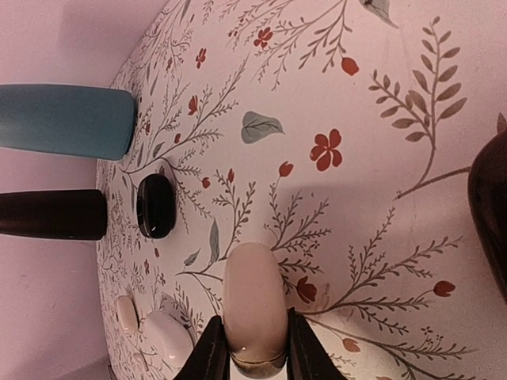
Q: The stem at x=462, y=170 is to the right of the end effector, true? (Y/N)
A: Y
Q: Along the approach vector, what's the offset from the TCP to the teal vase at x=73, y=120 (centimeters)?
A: approx. 20.8 cm
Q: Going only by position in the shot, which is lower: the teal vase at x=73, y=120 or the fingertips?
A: the fingertips
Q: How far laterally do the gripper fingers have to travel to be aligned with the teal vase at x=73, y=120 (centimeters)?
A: left 21.3 cm
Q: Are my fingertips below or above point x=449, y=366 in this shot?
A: above
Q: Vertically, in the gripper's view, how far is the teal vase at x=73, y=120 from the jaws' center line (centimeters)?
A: up 4.8 cm
